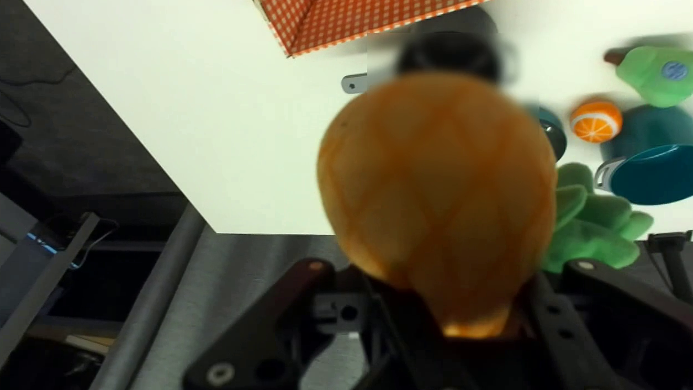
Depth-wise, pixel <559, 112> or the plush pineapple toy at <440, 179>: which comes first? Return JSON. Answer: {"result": "plush pineapple toy at <440, 179>"}
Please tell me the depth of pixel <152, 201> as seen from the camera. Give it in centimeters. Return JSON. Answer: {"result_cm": 257.9}
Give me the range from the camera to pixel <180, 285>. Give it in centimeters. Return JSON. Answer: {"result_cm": 121.4}
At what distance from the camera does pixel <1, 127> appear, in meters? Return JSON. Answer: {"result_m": 2.228}
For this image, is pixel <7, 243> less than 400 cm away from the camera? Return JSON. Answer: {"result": true}
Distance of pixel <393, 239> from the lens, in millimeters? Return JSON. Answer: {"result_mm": 102}
